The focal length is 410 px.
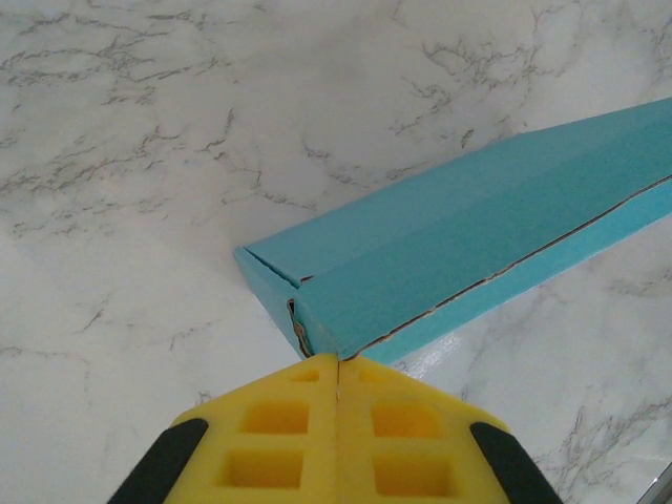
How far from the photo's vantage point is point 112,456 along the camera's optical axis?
0.208 m

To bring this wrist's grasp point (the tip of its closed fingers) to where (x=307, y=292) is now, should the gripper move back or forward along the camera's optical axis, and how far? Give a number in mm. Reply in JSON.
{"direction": "forward", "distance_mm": 21}

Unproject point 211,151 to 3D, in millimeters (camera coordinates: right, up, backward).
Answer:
(-66, 53, -220)

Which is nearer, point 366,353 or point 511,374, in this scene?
point 366,353

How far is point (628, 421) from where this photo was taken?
0.311 metres

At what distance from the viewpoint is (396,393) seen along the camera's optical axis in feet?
0.240

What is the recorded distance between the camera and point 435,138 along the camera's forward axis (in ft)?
0.852

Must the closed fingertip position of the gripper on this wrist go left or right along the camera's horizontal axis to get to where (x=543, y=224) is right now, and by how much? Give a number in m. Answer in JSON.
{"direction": "right", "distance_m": 0.060}

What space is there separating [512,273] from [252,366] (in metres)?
0.162

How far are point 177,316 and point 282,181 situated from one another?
9.3cm

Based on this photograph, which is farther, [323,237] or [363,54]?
[363,54]

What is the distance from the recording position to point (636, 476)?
31.5cm

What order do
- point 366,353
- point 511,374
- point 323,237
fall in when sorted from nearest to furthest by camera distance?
point 366,353, point 323,237, point 511,374

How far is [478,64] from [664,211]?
0.575ft

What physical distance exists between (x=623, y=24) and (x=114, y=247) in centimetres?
38.1

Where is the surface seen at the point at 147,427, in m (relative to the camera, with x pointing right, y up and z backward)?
(-0.097, -0.092, -0.212)

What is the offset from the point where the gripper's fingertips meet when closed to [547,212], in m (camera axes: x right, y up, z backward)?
(0.064, 0.041, -0.029)

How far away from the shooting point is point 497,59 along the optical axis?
27.3 cm

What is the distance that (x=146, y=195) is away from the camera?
0.693 ft

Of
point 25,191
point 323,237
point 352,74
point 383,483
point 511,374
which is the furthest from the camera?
point 511,374

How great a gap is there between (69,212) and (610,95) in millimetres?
364

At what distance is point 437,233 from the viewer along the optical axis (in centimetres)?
12.9

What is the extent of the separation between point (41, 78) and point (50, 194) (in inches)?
2.22

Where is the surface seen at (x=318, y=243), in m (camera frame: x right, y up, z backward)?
(-0.006, 0.003, -0.167)

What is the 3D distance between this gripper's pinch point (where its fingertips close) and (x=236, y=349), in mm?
143

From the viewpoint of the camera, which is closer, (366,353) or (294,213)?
(366,353)

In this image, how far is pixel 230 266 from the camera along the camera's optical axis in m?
0.224
